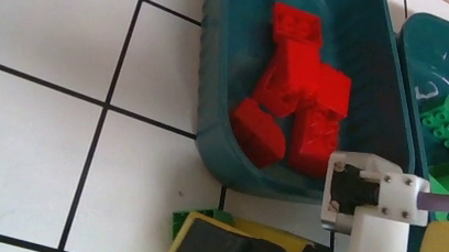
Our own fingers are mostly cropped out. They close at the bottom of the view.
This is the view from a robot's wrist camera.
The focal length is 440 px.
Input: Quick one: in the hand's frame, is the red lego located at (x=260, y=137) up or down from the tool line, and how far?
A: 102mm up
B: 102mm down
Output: B
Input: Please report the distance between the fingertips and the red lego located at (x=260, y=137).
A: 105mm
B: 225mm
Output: B
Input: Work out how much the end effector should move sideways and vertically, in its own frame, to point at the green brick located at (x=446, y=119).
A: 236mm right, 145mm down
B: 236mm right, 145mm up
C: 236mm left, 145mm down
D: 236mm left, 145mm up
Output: A
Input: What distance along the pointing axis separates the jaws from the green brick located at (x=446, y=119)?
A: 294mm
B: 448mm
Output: A
